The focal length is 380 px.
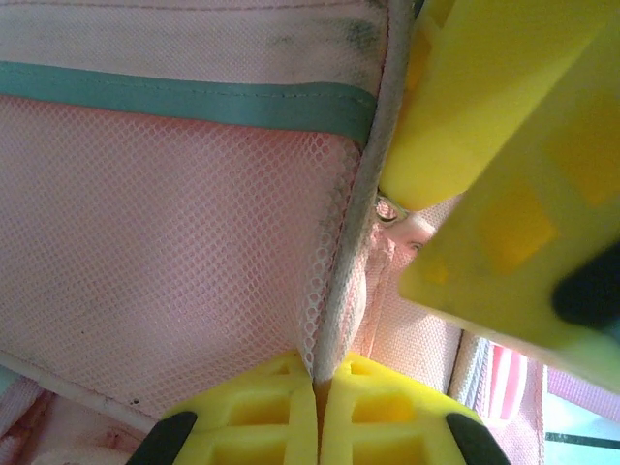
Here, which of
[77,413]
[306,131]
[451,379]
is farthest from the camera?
[77,413]

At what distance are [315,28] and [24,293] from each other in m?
0.12

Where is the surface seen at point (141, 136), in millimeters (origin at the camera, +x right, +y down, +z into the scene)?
(-45, -27, 104)

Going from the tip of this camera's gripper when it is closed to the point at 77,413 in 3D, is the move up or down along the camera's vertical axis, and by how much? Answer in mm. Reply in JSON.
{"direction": "down", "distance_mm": 25}

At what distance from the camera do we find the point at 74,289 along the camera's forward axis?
4.43 inches

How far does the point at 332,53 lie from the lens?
7.9 centimetres

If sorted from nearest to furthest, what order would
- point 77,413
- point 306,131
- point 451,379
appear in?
point 306,131 → point 451,379 → point 77,413

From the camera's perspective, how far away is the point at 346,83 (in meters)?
0.08

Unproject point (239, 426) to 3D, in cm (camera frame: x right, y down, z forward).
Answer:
(-1.1, 3.2, 6.3)

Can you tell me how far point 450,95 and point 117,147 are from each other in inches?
3.46

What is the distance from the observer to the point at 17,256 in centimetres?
12.0

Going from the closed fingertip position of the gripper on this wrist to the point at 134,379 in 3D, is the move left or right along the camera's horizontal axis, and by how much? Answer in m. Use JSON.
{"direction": "left", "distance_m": 0.050}

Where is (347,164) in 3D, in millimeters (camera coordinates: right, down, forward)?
(8, -14, 76)

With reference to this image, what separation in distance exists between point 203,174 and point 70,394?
8.2 cm

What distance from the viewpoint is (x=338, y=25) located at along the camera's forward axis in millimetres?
79

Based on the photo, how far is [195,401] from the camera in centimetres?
6.8

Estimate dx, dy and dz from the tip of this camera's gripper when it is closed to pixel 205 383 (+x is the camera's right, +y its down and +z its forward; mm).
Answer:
(-28, 4, 5)

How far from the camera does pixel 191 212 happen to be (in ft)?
0.33

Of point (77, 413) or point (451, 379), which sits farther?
point (77, 413)

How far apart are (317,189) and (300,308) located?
25 millimetres

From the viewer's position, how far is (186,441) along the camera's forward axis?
0.188 feet

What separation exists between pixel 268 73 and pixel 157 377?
0.275 ft

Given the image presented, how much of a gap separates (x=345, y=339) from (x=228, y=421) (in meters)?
0.03

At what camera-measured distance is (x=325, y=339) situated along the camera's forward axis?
2.95 inches

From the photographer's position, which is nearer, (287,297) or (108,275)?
(287,297)

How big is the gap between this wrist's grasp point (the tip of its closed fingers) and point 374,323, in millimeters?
20

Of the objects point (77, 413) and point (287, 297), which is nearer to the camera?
point (287, 297)
